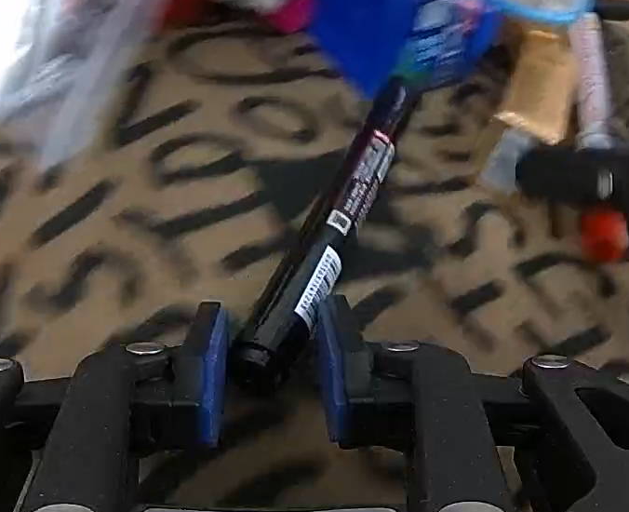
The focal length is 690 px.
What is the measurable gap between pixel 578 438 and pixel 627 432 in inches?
0.54

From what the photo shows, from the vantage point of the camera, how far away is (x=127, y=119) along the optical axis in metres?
0.22

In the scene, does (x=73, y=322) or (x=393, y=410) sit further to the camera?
(x=73, y=322)

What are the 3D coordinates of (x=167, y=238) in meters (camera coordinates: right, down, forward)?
(-0.041, -0.004, 0.192)

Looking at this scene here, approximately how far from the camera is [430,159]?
0.25 metres

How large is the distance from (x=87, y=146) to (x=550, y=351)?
0.15 metres

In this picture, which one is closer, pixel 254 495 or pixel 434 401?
pixel 434 401

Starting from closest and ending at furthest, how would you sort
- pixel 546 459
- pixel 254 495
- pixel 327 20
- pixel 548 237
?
pixel 546 459, pixel 254 495, pixel 548 237, pixel 327 20

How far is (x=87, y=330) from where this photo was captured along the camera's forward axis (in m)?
0.17

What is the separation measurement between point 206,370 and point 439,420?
0.128ft

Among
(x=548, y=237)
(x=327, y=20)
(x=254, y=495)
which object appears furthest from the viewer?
(x=327, y=20)

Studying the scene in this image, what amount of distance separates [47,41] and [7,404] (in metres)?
0.15

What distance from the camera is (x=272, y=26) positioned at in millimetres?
278

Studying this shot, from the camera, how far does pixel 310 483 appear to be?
154 millimetres

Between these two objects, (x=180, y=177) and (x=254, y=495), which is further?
(x=180, y=177)

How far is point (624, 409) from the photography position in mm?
88

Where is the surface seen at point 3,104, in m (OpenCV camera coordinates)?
(-0.096, -0.045, 0.197)

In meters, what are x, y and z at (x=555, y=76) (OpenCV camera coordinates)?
(0.097, -0.068, 0.259)

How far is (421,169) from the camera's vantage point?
243 millimetres

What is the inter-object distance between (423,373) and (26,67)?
0.16 meters

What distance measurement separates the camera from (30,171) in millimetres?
194

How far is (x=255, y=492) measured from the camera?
15.0 cm

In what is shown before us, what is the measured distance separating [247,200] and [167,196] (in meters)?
0.03
